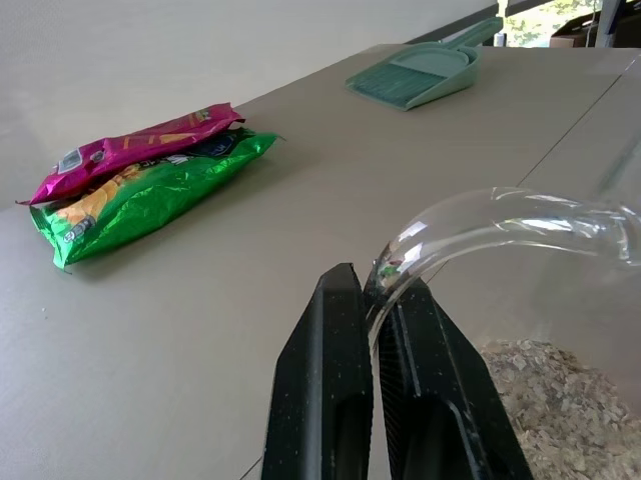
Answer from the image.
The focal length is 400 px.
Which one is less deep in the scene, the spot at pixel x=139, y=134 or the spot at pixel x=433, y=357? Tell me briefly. Pretty sure it's the spot at pixel x=433, y=357.
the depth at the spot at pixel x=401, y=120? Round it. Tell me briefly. Looks like 0.42m.
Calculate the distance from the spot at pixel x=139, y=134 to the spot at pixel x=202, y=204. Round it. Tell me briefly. Close to 0.11m.
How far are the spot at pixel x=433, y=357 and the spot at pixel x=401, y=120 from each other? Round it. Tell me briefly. Roughly 0.39m in a straight line.
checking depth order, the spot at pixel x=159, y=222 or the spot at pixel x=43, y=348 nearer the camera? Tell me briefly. The spot at pixel x=43, y=348 is the nearer one.
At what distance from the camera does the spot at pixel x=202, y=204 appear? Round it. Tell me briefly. Roughly 0.35m.
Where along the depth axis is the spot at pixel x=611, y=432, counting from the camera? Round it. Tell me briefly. Roughly 0.13m from the viewpoint.
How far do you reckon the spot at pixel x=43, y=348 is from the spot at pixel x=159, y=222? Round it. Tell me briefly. It's about 0.12m.
